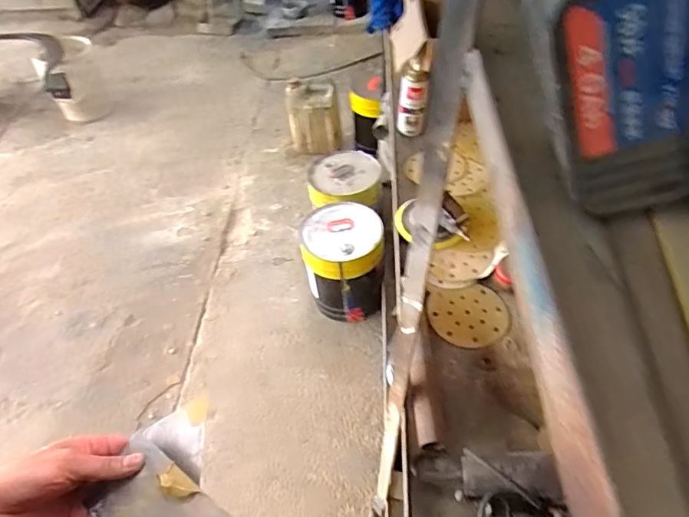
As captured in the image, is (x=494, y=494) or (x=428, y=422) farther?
(x=428, y=422)

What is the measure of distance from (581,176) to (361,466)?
52.01 inches

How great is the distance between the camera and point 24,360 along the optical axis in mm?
1605

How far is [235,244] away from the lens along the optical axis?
2.016 metres

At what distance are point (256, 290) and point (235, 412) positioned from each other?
483 mm

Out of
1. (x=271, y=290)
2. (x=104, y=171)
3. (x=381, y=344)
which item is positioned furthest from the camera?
(x=104, y=171)

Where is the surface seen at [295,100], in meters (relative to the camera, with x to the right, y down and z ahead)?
(-0.228, -0.725, 2.136)

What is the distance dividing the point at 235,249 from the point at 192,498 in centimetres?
167.2

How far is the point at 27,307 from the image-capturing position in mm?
1742

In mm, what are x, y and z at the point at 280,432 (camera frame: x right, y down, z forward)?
(-200, 543, 1452)

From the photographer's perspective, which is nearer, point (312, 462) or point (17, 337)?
point (312, 462)

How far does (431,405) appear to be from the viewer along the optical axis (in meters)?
0.727

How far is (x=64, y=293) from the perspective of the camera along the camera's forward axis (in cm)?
174.9

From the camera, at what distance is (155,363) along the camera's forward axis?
161.8 cm

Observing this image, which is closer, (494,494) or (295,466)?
(494,494)

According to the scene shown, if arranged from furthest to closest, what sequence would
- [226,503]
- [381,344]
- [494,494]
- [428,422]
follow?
[381,344], [226,503], [428,422], [494,494]

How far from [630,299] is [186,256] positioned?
1887 millimetres

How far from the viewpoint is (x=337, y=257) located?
1.431m

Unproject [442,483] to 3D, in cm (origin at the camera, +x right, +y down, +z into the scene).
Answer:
(13.9, 32.0, 65.9)

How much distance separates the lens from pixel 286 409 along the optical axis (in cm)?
149.6

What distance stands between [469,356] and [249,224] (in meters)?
1.472

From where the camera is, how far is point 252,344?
1.661 meters

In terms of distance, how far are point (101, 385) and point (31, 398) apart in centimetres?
19.8
